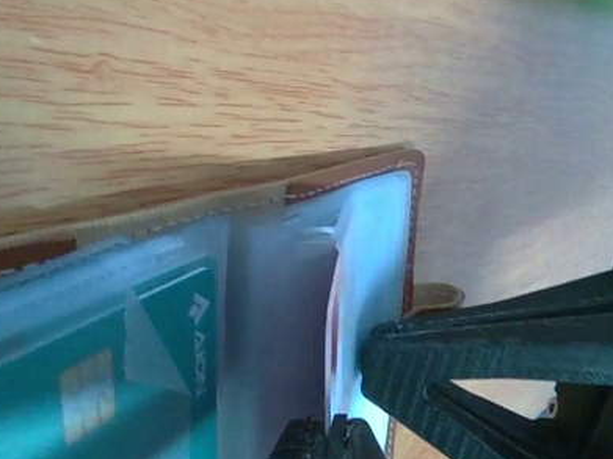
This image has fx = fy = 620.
Relative to the camera, is the teal card located at (30, 414) nearer than the spot at pixel (402, 332)?

yes

Please compute the straight-line distance between the teal card located at (30, 414) and the spot at pixel (143, 270). Answer in cm.

2.3 centimetres

What's the depth to the spot at pixel (408, 144) in cm?

15.7 centimetres

Along the viewing direction, how far away is the spot at pixel (143, 270) in cm?

8.5 centimetres

